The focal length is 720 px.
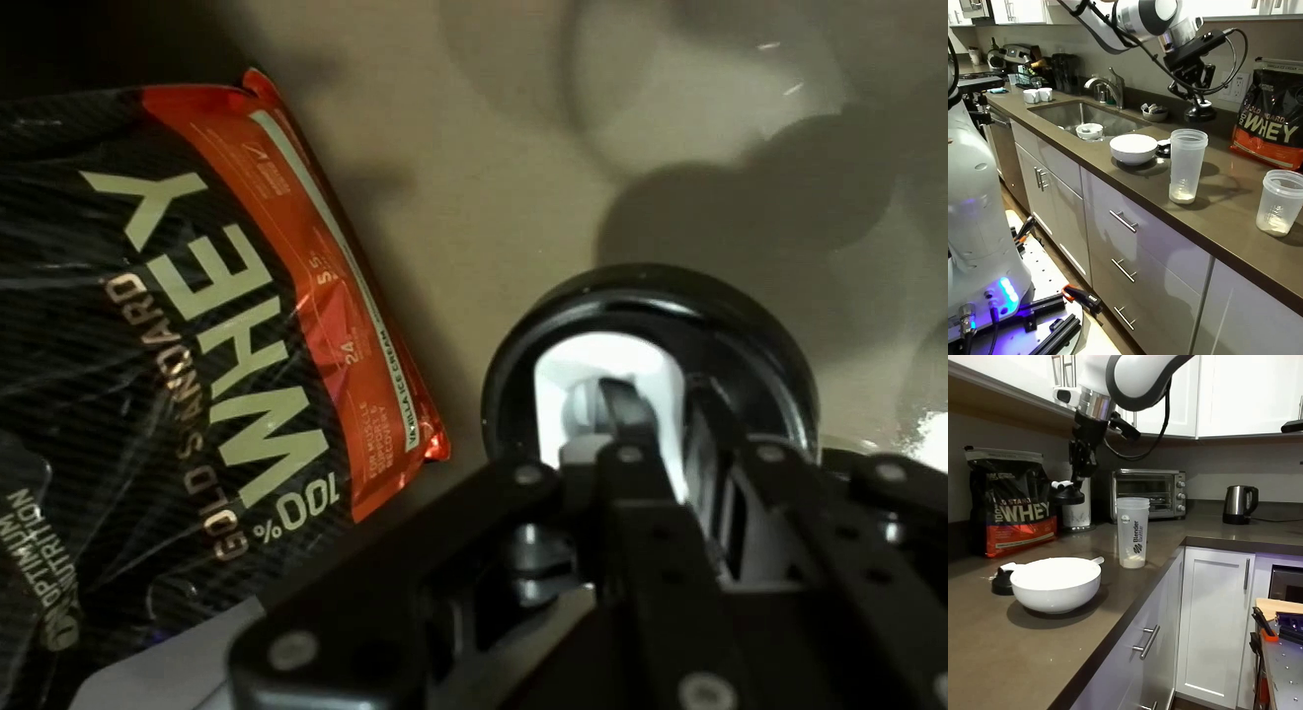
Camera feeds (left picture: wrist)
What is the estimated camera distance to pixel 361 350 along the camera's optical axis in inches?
17.63

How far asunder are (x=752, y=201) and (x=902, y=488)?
10.43 inches

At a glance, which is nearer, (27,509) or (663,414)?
(663,414)

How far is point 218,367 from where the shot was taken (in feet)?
1.26

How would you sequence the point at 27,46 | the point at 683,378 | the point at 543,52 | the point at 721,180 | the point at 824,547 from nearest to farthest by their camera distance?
the point at 824,547 < the point at 683,378 < the point at 721,180 < the point at 543,52 < the point at 27,46

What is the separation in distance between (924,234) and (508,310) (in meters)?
0.23

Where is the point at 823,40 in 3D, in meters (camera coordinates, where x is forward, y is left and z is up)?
(0.306, -0.153, 0.138)

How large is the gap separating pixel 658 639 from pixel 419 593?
3.3 centimetres

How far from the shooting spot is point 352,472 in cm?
44.0

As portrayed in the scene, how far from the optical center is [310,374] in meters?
0.42

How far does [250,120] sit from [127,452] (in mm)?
207

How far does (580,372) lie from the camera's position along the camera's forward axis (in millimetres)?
173

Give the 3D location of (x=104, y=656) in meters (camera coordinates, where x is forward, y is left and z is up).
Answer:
(0.352, 0.171, -0.141)

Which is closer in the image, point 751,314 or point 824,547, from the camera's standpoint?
point 824,547

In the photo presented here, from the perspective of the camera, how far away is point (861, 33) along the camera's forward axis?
297 mm

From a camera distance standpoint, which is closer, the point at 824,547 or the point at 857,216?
the point at 824,547

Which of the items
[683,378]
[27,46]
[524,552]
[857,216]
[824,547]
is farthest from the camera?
[27,46]

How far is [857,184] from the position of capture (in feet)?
1.05

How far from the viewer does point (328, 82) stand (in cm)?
45.6

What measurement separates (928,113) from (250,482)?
0.37m

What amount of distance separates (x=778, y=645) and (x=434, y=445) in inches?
17.44

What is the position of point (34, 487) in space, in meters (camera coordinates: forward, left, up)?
(0.331, 0.190, -0.058)

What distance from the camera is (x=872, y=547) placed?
9.1 cm
